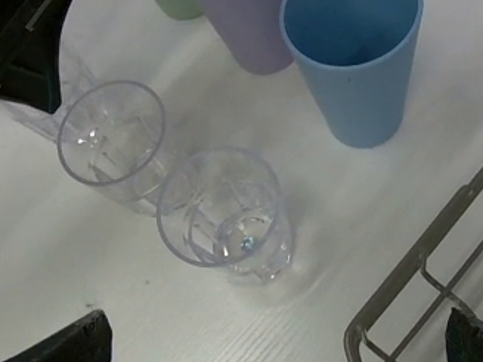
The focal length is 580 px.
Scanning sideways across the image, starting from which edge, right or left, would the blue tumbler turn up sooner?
right
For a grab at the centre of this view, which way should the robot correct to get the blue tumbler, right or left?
right
